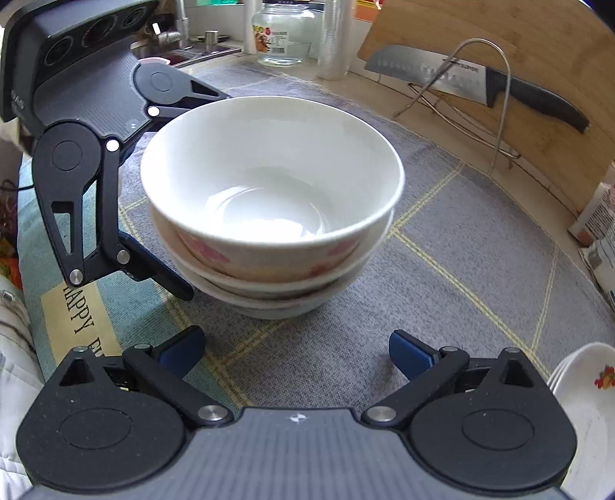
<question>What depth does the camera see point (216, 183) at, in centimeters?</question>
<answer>~14.2cm</answer>
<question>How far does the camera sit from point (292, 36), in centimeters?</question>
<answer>~37.0cm</answer>
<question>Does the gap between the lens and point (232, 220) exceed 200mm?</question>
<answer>nope</answer>
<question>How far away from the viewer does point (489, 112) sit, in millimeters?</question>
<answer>~228mm</answer>
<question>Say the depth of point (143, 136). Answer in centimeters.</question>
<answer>~26.3cm</answer>
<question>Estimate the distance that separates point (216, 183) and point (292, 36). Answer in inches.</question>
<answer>~16.1in</answer>
